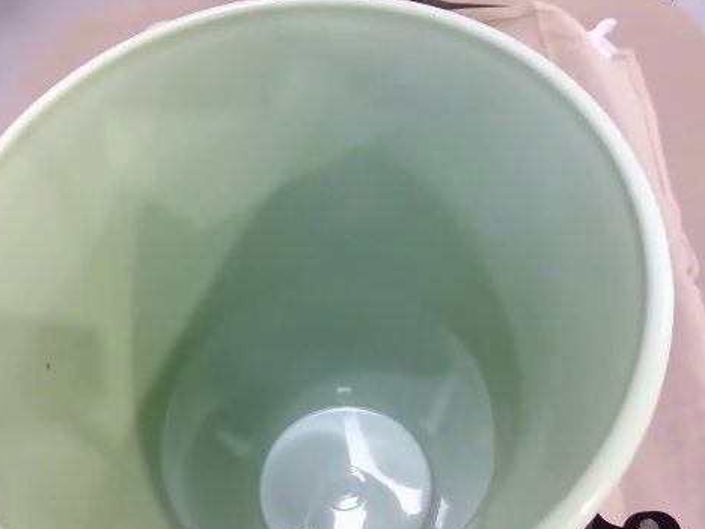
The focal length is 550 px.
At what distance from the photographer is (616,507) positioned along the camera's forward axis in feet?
0.56

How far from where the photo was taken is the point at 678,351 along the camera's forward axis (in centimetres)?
20.8

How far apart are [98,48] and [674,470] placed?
0.46 m

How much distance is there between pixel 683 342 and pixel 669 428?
0.142ft

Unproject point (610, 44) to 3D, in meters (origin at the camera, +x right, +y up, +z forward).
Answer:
(0.187, 0.157, 0.341)

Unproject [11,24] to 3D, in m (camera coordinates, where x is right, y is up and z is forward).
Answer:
(-1.750, 1.254, 2.251)

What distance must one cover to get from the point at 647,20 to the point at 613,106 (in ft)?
0.47

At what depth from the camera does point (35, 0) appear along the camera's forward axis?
7.812 feet

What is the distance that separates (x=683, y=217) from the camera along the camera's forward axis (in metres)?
0.25

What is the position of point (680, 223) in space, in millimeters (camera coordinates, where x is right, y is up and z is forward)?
(169, 21, 247)

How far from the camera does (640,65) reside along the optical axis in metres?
0.33

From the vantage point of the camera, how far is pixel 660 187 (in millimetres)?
261

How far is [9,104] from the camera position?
354 mm

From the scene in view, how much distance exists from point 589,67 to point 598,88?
0.02 meters

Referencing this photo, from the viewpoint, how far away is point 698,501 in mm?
171

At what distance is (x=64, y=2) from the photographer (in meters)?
2.29

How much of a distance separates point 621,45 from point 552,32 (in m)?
0.06

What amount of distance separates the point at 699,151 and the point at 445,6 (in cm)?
19.8
